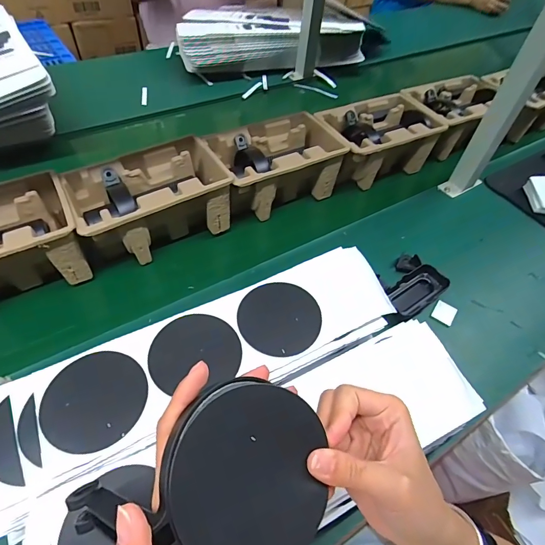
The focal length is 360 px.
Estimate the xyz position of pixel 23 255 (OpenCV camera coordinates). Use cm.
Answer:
(-34.0, -2.3, 49.5)

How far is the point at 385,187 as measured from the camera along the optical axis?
77.7 centimetres

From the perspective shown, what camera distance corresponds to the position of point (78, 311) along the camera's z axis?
54.1cm

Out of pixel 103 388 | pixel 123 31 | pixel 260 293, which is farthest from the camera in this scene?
pixel 123 31

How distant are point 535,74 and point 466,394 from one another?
51.7cm

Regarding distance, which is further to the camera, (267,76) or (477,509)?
(267,76)

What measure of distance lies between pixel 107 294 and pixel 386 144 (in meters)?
0.529

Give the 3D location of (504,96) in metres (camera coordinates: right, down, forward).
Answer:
(0.391, -0.296, 0.611)

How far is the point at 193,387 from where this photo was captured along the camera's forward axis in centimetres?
20.9

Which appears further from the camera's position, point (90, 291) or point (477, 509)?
point (477, 509)

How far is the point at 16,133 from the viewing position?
27.22 inches

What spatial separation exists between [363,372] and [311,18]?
88.3 centimetres

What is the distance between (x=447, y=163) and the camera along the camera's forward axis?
0.808 m

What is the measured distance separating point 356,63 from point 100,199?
887 mm

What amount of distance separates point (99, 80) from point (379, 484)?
1.108 meters

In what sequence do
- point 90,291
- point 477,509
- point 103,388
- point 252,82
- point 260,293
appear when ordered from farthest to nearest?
1. point 252,82
2. point 477,509
3. point 90,291
4. point 260,293
5. point 103,388

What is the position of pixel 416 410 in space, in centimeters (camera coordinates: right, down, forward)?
(17.2, 16.5, 43.2)

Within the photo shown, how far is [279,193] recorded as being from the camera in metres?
0.635

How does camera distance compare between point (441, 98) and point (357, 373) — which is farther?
point (441, 98)

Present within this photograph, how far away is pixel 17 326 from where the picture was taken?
20.39 inches

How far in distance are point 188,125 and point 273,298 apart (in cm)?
70.9

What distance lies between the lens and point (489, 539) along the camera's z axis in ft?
0.942

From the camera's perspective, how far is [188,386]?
0.684 ft
